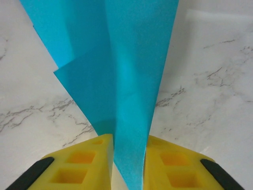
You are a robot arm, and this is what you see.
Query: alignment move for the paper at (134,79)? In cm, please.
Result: Move 0.4 centimetres to the right and 3.1 centimetres up to align with the paper at (134,79).
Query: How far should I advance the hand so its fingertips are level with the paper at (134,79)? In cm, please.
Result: About 2.5 centimetres.
